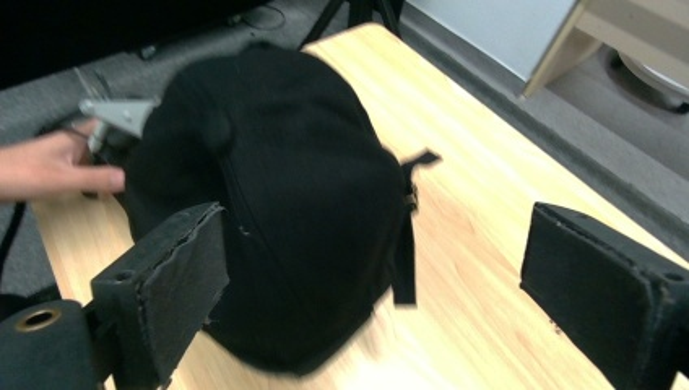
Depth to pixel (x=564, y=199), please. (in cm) 46.7 cm
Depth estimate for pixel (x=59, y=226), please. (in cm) 39.9 cm
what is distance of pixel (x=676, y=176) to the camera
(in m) 1.293 m
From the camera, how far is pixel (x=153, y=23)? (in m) 1.254 m
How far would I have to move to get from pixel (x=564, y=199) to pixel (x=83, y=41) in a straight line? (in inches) 56.3 in
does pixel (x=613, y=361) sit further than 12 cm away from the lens no
